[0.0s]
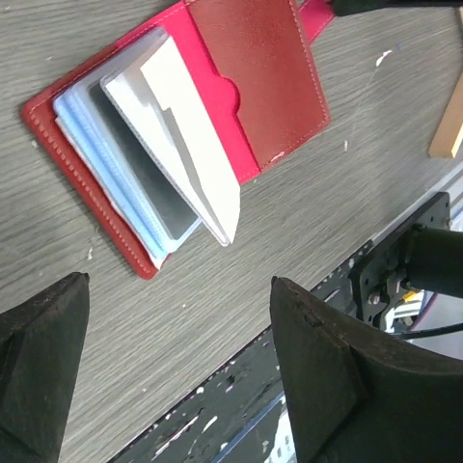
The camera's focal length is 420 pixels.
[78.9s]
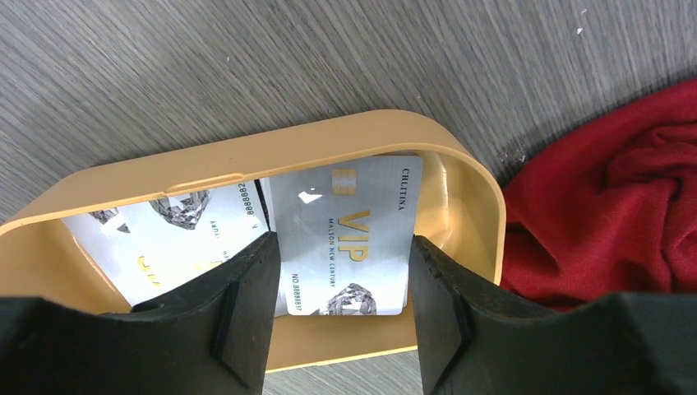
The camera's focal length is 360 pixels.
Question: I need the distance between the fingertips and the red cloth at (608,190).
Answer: The gap is 0.107 m.

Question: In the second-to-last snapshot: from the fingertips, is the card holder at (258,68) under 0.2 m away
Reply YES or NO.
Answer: YES

